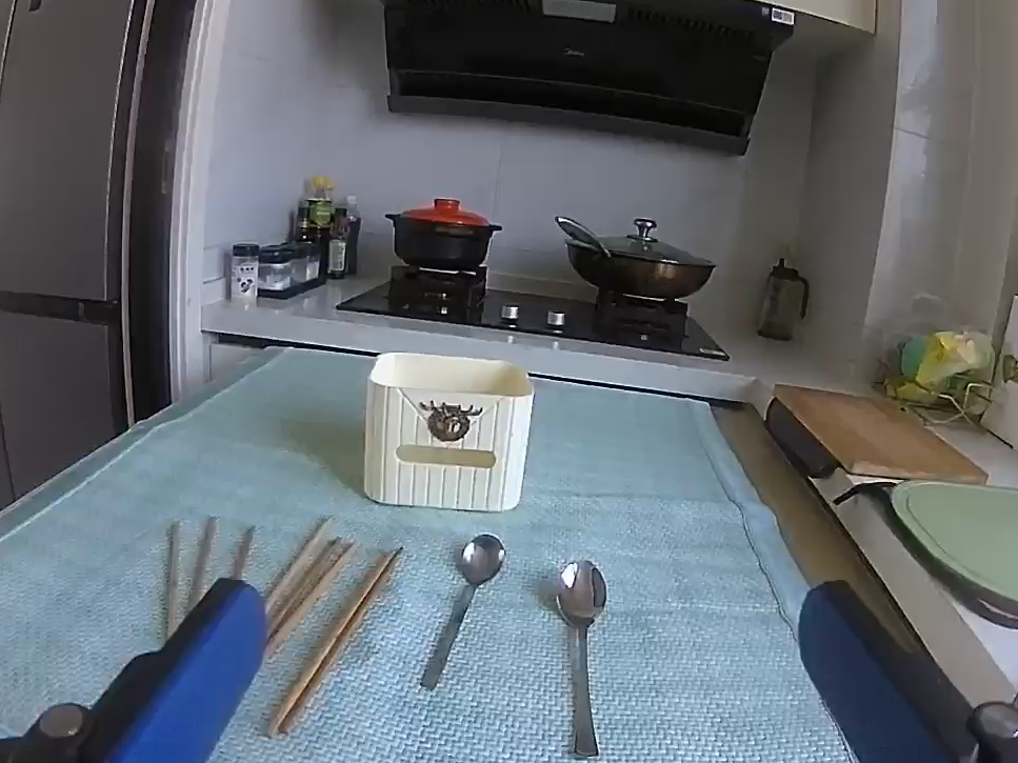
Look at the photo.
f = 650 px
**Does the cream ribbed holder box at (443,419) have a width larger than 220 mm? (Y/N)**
N.

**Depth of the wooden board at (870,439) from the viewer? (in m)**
Along the camera's viewing axis, the wooden board at (870,439) is 0.75 m out.

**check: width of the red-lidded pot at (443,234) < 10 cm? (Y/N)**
N.

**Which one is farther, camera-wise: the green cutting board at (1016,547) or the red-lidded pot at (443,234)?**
Of the pair the green cutting board at (1016,547) and the red-lidded pot at (443,234), the one farther out is the red-lidded pot.

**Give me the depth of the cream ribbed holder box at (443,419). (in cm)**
The cream ribbed holder box at (443,419) appears at a camera distance of 61 cm.

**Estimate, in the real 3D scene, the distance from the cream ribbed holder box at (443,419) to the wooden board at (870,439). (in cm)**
Measured point to point, the cream ribbed holder box at (443,419) and the wooden board at (870,439) are 54 cm apart.

